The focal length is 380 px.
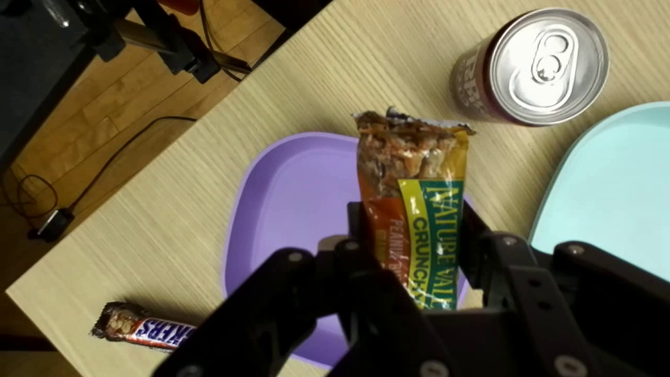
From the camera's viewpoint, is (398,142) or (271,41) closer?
(398,142)

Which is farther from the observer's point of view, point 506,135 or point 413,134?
point 506,135

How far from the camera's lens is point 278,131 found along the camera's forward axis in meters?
0.306

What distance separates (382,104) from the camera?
0.294 m

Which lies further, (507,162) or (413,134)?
(507,162)

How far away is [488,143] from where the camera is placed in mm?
291

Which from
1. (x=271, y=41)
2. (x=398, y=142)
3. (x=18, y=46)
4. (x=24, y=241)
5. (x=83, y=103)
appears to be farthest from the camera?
(x=24, y=241)

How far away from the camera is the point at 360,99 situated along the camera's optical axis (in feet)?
0.966

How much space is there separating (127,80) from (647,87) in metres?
1.165

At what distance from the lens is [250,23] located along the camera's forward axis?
1016 mm

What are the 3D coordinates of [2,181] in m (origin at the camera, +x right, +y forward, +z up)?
(-1.034, 1.177, 0.008)

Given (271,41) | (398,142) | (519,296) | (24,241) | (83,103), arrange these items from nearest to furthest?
(519,296), (398,142), (271,41), (83,103), (24,241)

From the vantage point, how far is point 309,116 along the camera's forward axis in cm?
30.1

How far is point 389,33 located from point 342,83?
0.164 ft

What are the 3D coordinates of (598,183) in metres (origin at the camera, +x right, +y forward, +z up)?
(0.194, 0.285, 0.000)

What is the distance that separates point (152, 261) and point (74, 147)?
102.1 cm

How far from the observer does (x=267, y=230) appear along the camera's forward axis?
1.052ft

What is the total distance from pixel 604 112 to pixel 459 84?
120 millimetres

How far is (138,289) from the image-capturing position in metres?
0.347

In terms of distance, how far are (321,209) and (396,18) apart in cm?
15.6

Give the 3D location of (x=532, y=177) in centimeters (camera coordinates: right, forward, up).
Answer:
(14.8, 29.2, 0.5)

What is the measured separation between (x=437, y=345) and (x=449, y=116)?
24.1 cm

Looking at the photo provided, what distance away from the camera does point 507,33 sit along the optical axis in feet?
0.600
